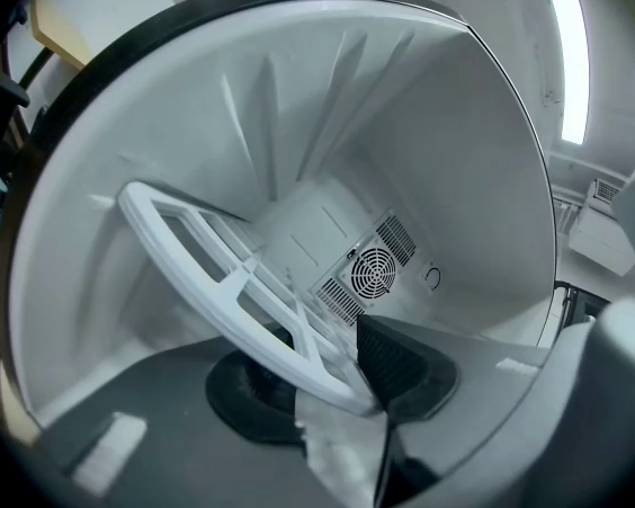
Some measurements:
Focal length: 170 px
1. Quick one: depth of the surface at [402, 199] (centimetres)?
25.7 centimetres.
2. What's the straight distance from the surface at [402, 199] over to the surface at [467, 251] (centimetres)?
14.2 centimetres.
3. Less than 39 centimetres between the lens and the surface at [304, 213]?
Yes.
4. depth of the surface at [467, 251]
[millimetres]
222 millimetres.
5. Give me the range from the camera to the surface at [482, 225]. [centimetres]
17.0 centimetres.
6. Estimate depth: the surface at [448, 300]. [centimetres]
28.4 centimetres.
